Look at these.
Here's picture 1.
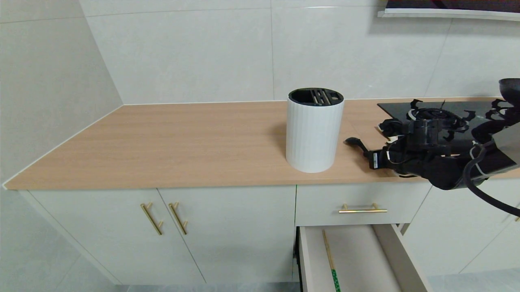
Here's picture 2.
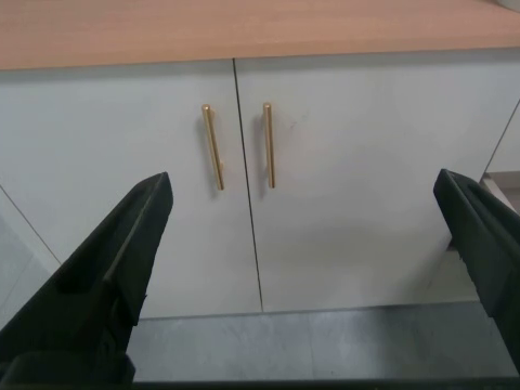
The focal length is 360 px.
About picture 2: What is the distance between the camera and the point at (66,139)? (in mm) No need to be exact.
498
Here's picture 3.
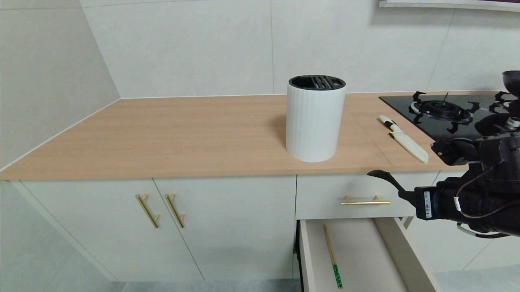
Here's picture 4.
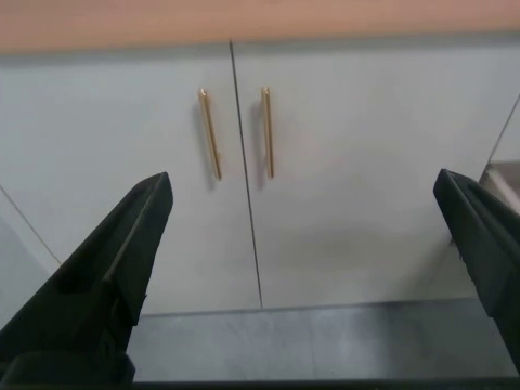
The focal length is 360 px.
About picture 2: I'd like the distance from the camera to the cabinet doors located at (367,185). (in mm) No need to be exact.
575
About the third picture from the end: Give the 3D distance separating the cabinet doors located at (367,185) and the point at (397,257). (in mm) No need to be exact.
245
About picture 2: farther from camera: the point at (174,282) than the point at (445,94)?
Yes.
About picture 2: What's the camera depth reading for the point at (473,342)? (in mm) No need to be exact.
907
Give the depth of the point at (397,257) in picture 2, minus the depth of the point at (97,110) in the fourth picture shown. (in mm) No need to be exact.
263
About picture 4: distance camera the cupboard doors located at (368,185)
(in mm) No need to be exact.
579
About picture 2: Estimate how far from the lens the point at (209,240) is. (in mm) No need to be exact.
665
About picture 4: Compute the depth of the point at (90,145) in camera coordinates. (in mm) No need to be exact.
509
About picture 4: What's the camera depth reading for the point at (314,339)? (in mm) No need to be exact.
932
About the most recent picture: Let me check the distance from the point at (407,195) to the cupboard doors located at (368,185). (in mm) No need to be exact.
80
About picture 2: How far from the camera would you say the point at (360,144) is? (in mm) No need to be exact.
516
